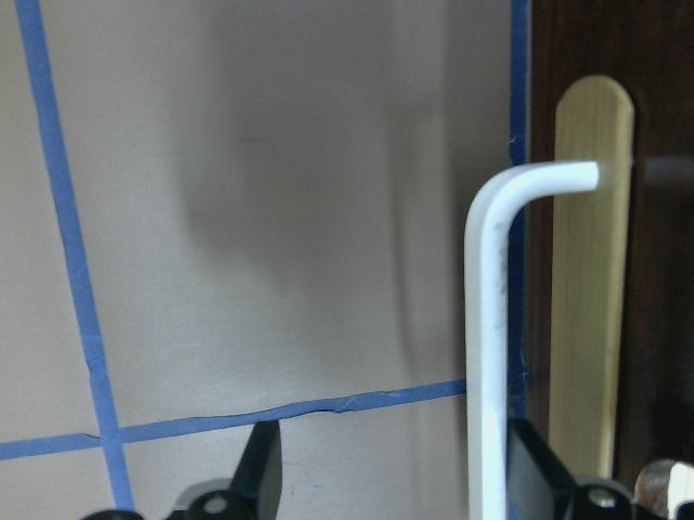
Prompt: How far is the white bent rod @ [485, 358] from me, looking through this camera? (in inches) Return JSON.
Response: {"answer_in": 5.9}

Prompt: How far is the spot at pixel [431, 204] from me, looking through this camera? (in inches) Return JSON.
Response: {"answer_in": 11.1}

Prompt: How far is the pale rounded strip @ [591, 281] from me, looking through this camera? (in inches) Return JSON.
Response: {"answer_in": 6.6}

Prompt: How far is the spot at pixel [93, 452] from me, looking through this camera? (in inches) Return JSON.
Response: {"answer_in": 10.9}

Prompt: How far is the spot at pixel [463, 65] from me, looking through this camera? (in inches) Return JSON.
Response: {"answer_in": 10.6}

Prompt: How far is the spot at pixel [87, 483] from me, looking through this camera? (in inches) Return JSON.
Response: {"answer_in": 11.1}

